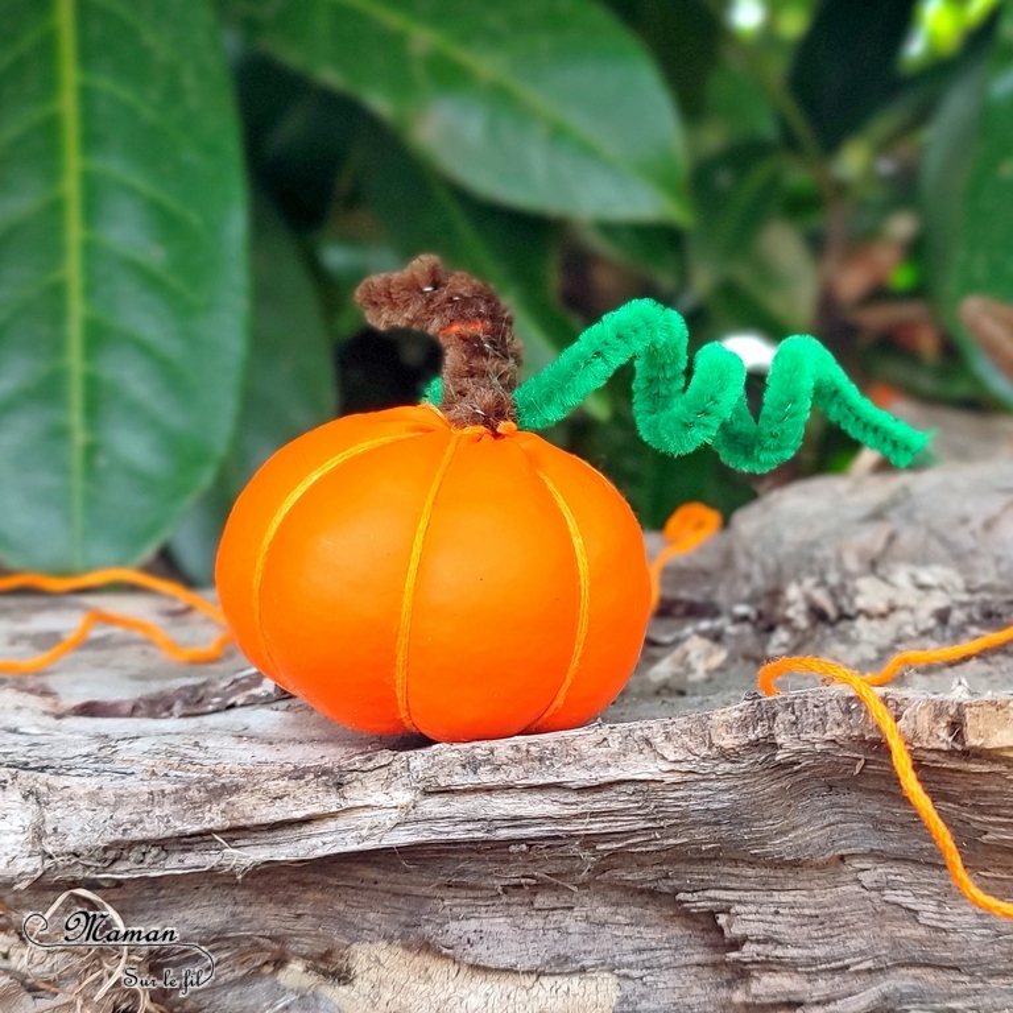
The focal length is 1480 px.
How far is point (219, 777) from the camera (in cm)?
21.2
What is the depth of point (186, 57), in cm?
33.4
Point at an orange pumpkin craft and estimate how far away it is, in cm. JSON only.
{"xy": [486, 520], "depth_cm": 21.1}
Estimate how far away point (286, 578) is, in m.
0.215
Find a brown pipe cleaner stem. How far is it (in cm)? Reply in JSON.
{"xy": [457, 333], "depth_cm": 22.6}
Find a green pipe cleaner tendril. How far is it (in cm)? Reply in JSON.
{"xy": [707, 391], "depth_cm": 21.5}
